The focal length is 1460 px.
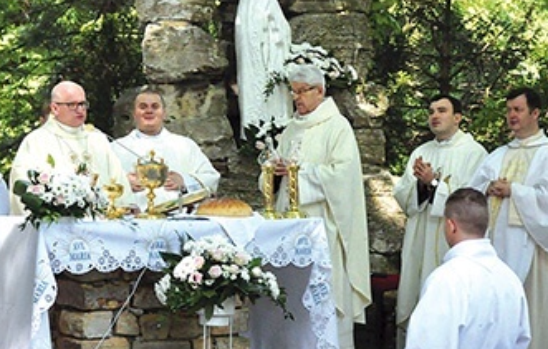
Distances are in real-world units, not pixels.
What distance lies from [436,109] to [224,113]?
2460mm

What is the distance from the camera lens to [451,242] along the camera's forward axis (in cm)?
612

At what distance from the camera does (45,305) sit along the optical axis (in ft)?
25.7

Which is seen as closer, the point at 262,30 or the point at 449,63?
the point at 262,30

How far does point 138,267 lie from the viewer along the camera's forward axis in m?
8.12

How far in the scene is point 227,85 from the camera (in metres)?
12.4

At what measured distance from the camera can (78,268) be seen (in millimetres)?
7937

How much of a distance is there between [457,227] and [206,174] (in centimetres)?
433

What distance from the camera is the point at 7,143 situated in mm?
15115

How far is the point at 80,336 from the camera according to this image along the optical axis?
8.21 m

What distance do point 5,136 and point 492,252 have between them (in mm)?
11368

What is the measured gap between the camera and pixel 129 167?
33.0 ft

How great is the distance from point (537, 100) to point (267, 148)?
1784 millimetres

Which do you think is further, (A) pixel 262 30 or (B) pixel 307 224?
(A) pixel 262 30

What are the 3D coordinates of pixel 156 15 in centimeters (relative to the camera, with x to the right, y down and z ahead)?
(-96, -129, 1192)

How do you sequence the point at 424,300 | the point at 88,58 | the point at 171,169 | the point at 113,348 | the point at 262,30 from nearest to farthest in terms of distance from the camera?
the point at 424,300
the point at 113,348
the point at 171,169
the point at 262,30
the point at 88,58

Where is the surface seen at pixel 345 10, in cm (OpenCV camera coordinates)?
(62, -144, 1294)

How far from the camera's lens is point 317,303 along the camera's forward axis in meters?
8.88

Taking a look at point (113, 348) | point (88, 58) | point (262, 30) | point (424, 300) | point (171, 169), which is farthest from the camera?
point (88, 58)

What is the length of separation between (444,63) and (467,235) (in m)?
9.27

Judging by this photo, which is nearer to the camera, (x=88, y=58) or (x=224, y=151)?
(x=224, y=151)

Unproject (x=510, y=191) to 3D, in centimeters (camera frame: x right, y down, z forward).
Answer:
(151, 11, 942)

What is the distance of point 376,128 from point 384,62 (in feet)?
8.79
